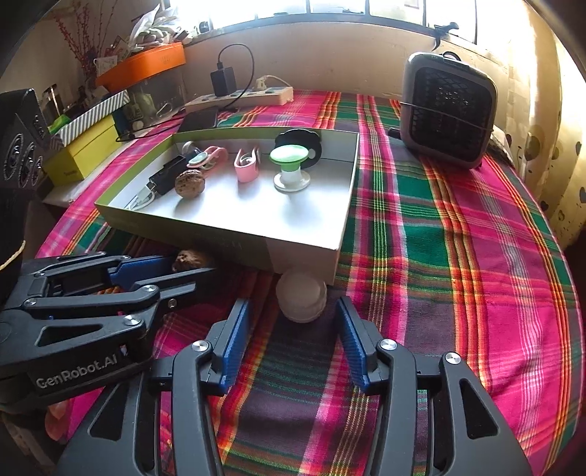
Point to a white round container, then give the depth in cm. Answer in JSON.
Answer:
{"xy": [301, 298], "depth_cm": 11.4}

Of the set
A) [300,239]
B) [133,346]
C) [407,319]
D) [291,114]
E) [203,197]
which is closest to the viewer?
[133,346]

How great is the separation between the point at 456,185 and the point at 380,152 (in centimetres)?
9.8

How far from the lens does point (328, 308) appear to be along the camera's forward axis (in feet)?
0.415

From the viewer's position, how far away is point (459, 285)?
12.4cm

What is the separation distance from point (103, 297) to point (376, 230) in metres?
0.171

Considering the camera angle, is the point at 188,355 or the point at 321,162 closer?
the point at 188,355

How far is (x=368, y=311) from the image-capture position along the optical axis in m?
0.123

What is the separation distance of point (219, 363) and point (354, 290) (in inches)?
3.54

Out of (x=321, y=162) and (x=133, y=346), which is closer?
(x=133, y=346)

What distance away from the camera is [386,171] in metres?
0.210

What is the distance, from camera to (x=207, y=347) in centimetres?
7.3

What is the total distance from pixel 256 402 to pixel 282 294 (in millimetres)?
61

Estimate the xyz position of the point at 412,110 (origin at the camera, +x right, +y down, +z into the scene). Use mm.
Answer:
(137, -154, 196)

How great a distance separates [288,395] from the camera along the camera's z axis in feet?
0.317

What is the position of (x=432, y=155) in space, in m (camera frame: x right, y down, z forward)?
(0.171, -0.110, 0.219)

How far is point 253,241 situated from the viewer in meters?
0.123

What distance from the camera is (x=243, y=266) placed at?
148 millimetres
